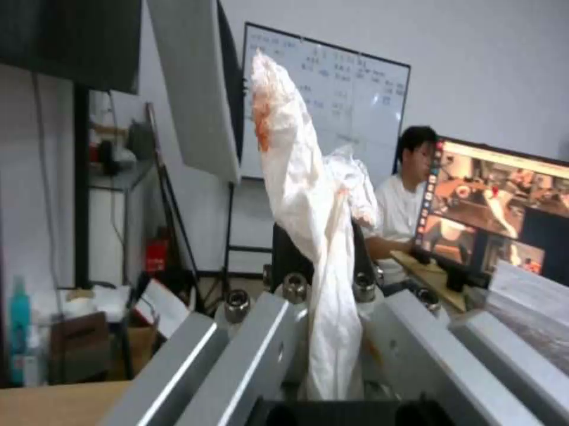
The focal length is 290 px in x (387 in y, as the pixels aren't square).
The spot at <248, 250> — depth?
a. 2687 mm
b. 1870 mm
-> a.
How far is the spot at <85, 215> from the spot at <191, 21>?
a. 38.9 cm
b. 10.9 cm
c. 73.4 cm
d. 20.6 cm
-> c.
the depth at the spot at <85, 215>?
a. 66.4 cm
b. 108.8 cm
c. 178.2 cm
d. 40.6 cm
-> b.
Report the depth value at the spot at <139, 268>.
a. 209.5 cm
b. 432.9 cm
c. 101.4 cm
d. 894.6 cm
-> a.
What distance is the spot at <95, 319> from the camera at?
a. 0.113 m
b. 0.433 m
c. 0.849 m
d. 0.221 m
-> c.
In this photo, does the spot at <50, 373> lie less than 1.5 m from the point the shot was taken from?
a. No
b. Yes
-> b.
